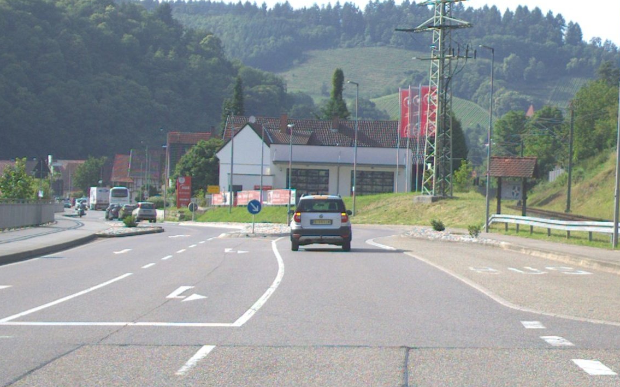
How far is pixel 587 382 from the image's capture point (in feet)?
50.9

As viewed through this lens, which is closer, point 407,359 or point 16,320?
point 407,359

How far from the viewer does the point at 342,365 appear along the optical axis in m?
16.9

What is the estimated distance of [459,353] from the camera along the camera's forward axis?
18.1m

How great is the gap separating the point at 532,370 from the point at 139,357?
3.67 m

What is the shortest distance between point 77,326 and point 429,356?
5.17 metres

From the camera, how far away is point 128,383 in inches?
598

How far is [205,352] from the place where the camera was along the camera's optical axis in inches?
720

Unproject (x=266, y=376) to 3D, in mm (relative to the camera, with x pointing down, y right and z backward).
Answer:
(1545, -374, -15923)

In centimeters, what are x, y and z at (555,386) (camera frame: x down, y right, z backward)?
(157, 200, -1520)

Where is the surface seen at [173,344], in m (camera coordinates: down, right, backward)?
(1.51, -1.37, -18.86)

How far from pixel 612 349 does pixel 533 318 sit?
5206mm

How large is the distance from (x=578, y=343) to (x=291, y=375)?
4.56 metres

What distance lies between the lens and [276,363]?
17.0 metres

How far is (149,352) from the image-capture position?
1809 cm

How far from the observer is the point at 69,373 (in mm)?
16062

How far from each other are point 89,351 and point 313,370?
2742 mm

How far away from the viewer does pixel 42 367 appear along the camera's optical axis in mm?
16556

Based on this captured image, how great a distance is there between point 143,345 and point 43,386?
387 centimetres
